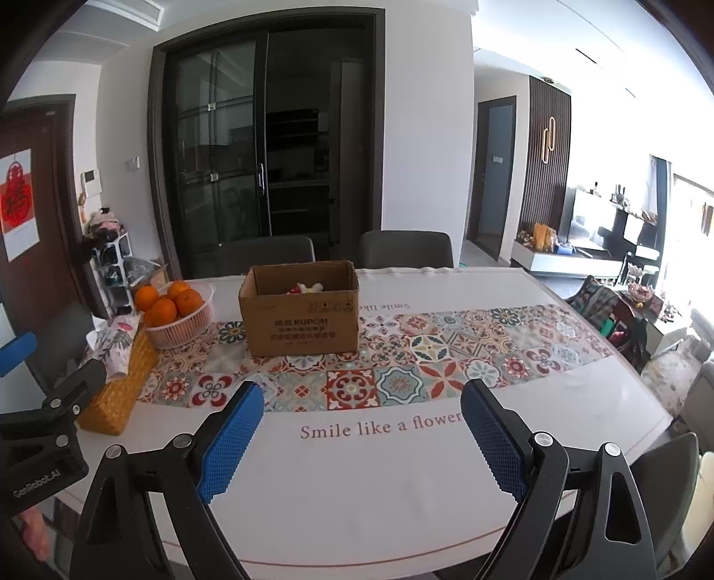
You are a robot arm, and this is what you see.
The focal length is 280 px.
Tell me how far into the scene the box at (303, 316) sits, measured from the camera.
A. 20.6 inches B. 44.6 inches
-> A
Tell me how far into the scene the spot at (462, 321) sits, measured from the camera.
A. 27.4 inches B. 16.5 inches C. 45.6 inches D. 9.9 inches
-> A
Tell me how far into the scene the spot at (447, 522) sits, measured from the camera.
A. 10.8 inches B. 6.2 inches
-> A
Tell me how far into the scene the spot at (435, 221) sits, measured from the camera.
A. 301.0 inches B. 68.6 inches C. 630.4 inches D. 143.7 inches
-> B
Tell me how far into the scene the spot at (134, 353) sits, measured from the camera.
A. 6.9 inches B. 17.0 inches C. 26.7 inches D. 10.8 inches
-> B
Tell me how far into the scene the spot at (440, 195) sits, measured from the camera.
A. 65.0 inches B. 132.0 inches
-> A
